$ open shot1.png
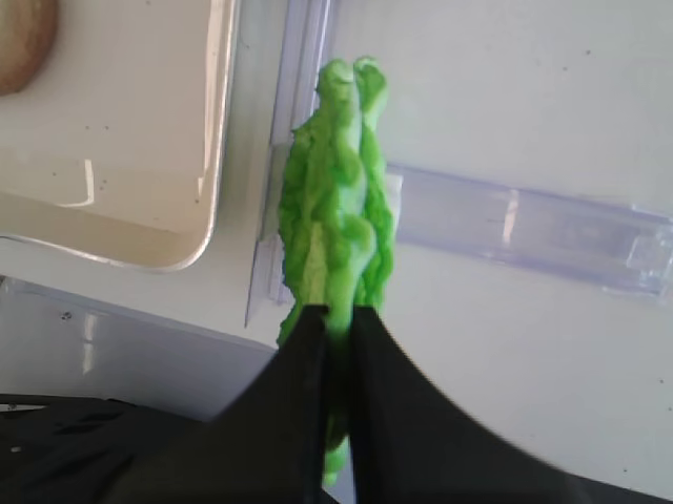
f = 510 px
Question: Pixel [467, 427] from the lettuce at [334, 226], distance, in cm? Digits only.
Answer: 5.2

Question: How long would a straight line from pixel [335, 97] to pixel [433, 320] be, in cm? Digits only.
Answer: 14.8

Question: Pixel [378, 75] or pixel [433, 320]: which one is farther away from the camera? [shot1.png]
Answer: pixel [433, 320]

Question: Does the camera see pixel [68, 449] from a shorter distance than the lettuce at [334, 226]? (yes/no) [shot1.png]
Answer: no

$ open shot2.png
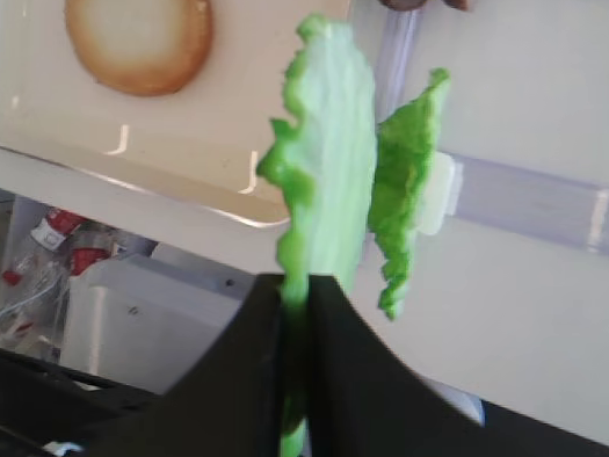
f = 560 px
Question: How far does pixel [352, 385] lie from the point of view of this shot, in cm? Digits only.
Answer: 7.7

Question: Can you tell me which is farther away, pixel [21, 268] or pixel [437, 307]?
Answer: pixel [21, 268]

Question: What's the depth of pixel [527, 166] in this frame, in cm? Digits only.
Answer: 29.6

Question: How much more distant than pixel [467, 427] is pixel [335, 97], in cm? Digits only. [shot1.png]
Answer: 4.4

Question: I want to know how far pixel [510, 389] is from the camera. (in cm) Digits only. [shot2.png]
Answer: 31.9

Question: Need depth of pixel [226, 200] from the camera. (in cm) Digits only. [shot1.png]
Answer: 23.6

